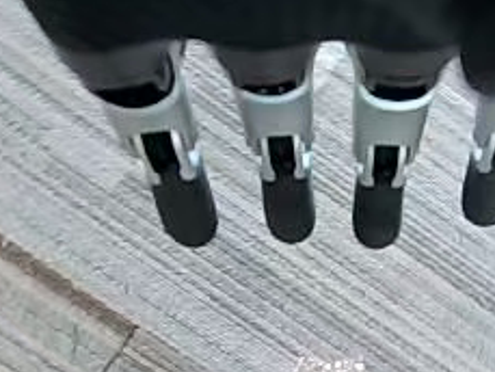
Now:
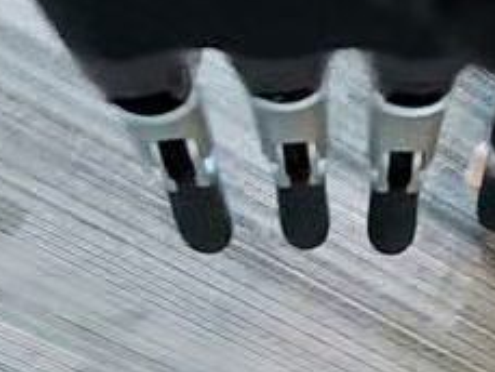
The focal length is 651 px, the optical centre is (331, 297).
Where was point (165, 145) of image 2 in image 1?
on the gripper
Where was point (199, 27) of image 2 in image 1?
on the gripper
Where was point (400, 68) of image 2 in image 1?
on the gripper
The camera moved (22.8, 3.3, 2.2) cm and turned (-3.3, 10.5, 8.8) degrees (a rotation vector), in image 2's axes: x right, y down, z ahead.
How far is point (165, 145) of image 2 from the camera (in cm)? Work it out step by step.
In image 1: it moves with the camera, so can't triangulate
Depth ≈ 13.9 cm
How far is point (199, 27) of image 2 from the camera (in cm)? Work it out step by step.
In image 1: it moves with the camera, so can't triangulate
Depth ≈ 8.3 cm
